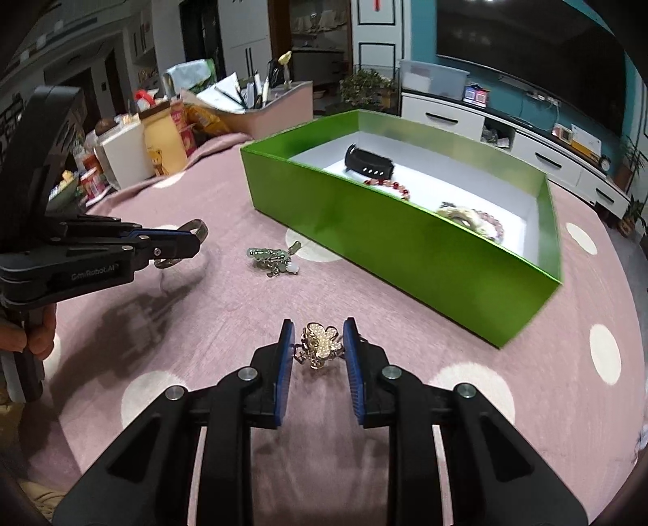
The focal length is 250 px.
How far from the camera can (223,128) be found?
1.462ft

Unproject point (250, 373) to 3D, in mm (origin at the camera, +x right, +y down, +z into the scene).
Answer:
(-23, 37, 75)

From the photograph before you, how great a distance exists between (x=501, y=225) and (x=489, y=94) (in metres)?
1.927

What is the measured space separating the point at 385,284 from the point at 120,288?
0.847ft

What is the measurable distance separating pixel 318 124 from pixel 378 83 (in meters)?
1.784

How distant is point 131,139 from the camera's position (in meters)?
0.325

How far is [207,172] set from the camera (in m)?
0.361

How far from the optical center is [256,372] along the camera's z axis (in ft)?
0.247

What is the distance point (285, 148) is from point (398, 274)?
0.618 feet

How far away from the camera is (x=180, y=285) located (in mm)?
198

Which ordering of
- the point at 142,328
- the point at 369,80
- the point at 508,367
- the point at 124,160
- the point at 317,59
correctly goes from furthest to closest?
the point at 317,59 → the point at 369,80 → the point at 124,160 → the point at 142,328 → the point at 508,367

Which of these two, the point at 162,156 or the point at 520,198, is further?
the point at 162,156

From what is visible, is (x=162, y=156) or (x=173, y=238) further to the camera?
(x=162, y=156)

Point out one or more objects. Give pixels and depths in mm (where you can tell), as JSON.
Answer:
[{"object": "box wall", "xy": [389, 238], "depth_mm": 158}, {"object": "gold pearl brooch", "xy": [320, 344], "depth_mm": 115}, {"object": "black band", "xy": [368, 164]}]

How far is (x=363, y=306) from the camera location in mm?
176

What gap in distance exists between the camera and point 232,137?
428mm

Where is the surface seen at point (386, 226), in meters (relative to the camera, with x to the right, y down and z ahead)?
(0.042, -0.023, 0.154)

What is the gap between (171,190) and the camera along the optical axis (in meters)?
0.332
